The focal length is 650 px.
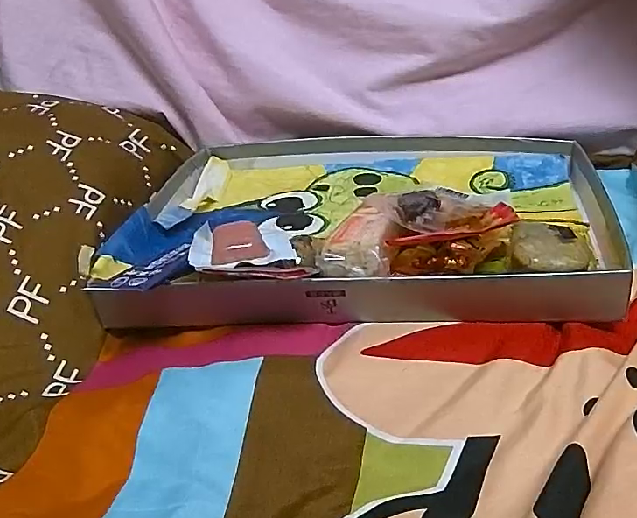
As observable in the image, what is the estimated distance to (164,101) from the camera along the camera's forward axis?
62.8 cm

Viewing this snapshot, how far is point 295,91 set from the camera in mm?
612

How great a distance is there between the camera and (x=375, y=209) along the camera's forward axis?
0.430m

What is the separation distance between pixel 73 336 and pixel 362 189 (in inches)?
10.70

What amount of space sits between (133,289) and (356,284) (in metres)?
0.132

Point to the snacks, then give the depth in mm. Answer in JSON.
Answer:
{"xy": [413, 227], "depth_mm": 403}

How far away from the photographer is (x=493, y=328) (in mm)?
372

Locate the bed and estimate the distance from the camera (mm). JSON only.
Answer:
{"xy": [493, 444], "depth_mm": 319}

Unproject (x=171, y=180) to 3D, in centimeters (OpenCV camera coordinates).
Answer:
(-13.0, -7.1, 56.6)

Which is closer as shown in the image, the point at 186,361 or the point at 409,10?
the point at 186,361

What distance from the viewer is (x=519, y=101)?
0.595 m

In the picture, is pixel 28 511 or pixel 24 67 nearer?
pixel 28 511

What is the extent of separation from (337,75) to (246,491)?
0.421 metres

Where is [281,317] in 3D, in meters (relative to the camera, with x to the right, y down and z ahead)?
(-0.023, 0.036, 0.405)

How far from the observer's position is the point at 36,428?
0.365 m

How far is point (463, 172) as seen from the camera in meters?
0.569

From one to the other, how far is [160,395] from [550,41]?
496 mm

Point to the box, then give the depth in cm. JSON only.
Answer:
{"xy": [361, 305], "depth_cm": 38.9}

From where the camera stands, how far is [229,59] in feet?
2.020

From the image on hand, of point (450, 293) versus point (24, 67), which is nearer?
point (450, 293)

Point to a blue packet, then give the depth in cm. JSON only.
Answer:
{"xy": [136, 276], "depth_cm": 39.8}
